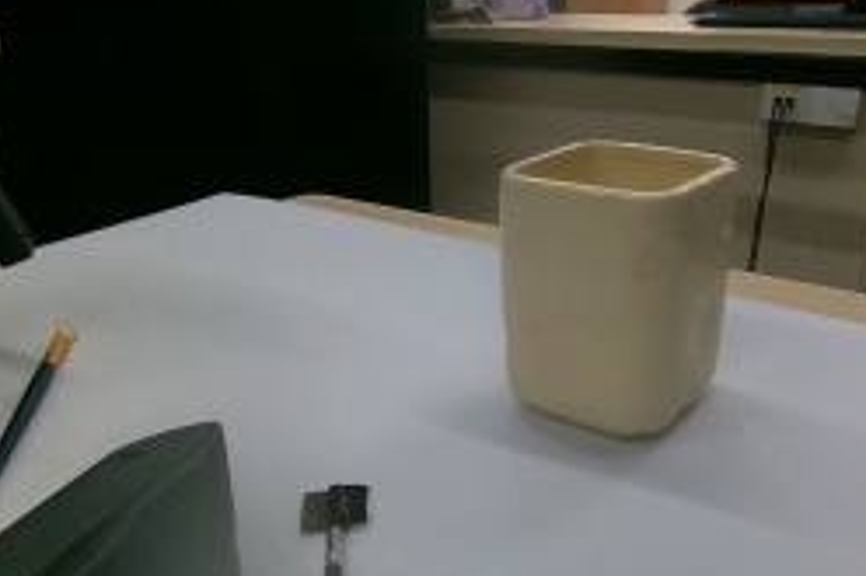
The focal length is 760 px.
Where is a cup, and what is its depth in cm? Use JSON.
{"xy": [612, 207], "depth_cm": 28.1}
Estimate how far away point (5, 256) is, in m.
0.386
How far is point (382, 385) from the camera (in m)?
0.383
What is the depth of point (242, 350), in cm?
42.0
